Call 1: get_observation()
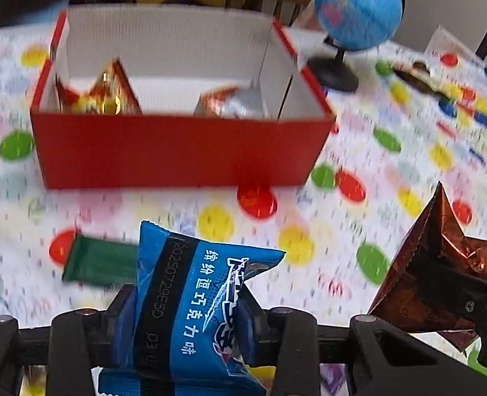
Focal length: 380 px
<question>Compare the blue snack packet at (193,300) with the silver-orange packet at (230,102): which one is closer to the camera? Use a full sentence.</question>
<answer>Of the two, the blue snack packet at (193,300) and the silver-orange packet at (230,102), the one nearest the camera is the blue snack packet.</answer>
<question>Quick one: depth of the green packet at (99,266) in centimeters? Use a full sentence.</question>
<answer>The distance between the lens and the green packet at (99,266) is 30.4 cm.</answer>
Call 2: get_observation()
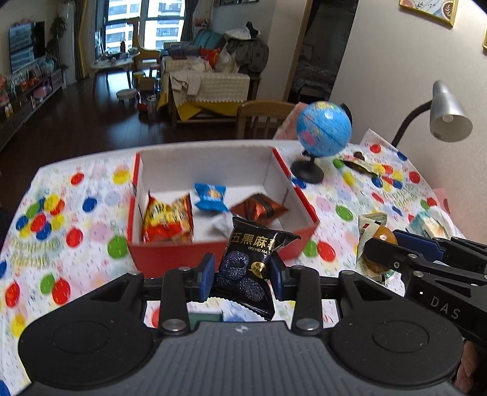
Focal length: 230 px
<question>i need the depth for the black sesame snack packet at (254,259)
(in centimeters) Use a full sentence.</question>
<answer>Looking through the camera, the black sesame snack packet at (254,259) is about 13.7 cm away.</answer>
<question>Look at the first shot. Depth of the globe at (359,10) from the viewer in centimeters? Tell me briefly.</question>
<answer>The scene depth at the globe at (359,10) is 47.0 cm.</answer>
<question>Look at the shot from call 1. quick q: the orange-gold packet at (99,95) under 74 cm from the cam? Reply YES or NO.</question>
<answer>YES.</answer>
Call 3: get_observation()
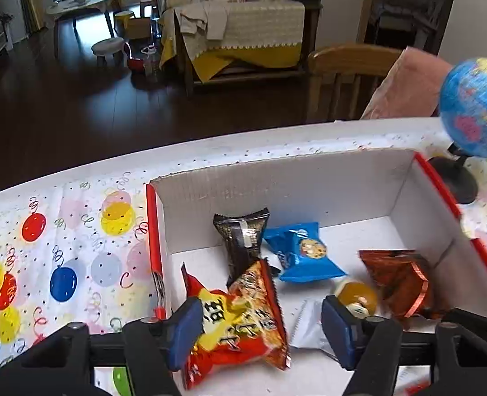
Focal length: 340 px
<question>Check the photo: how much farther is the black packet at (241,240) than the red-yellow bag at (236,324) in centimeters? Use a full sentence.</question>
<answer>The distance from the camera to the black packet at (241,240) exceeds that to the red-yellow bag at (236,324) by 7.9 cm.</answer>
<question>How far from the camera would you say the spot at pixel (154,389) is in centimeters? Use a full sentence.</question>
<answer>The z-distance from the camera to the spot at pixel (154,389) is 6.3 cm.</answer>
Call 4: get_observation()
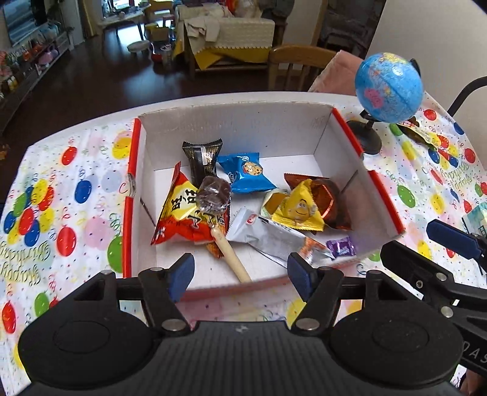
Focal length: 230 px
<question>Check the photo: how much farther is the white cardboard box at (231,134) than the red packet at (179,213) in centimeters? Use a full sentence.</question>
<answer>Relative to the camera, the white cardboard box at (231,134) is deeper than the red packet at (179,213) by 7.9 cm.</answer>
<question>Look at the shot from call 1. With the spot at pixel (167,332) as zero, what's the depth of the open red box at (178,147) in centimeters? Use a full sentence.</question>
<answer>Along the optical axis, the open red box at (178,147) is offset behind the spot at pixel (167,332) by 21.2 cm.</answer>
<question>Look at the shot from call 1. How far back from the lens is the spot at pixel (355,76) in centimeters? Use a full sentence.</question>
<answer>Measured from the camera, the spot at pixel (355,76) is 62.1 cm away.</answer>
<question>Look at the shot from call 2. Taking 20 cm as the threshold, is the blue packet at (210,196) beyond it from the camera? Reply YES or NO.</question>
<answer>YES.</answer>
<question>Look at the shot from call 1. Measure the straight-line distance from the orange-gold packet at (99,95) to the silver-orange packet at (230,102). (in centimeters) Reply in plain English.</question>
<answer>Straight-line distance, the orange-gold packet at (99,95) to the silver-orange packet at (230,102): 14.3 cm.</answer>
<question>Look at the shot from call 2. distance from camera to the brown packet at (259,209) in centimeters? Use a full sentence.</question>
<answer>The brown packet at (259,209) is at a depth of 40.1 cm.</answer>
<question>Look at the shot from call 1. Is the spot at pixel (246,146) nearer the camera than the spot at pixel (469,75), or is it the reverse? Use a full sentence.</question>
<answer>Between the spot at pixel (246,146) and the spot at pixel (469,75), the lens is nearest to the spot at pixel (246,146).</answer>
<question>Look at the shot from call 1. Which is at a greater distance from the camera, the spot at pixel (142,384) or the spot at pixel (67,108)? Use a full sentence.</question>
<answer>Of the spot at pixel (142,384) and the spot at pixel (67,108), the one farther from the camera is the spot at pixel (67,108).</answer>
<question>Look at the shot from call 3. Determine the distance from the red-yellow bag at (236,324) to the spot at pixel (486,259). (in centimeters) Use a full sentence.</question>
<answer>distance from the red-yellow bag at (236,324) to the spot at pixel (486,259) is roughly 22.2 cm</answer>
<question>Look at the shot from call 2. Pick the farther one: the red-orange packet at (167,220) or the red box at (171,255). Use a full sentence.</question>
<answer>Of the red-orange packet at (167,220) and the red box at (171,255), the one farther from the camera is the red-orange packet.</answer>
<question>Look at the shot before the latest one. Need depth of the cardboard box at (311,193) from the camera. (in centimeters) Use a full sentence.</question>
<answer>The cardboard box at (311,193) is at a depth of 34.4 cm.</answer>
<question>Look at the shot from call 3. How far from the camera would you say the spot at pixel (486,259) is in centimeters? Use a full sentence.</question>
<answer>The scene depth at the spot at pixel (486,259) is 23.6 cm.</answer>
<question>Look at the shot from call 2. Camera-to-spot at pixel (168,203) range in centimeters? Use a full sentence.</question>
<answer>The range from the camera to the spot at pixel (168,203) is 45.2 cm.</answer>
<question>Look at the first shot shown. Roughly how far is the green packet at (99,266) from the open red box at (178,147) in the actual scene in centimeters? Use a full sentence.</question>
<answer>The Euclidean distance from the green packet at (99,266) to the open red box at (178,147) measures 12.5 cm.</answer>
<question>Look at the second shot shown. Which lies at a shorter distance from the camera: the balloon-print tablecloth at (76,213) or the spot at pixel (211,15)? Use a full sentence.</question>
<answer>Looking at the balloon-print tablecloth at (76,213) and the spot at pixel (211,15), the camera sits closer to the balloon-print tablecloth at (76,213).</answer>
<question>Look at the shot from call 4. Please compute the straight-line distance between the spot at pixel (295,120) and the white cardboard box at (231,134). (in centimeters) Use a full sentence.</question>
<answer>The 3D distance between the spot at pixel (295,120) and the white cardboard box at (231,134) comes to 9.8 cm.</answer>
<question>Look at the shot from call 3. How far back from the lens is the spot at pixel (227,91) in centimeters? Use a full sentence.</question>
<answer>In camera coordinates, the spot at pixel (227,91) has a depth of 206.3 cm.</answer>
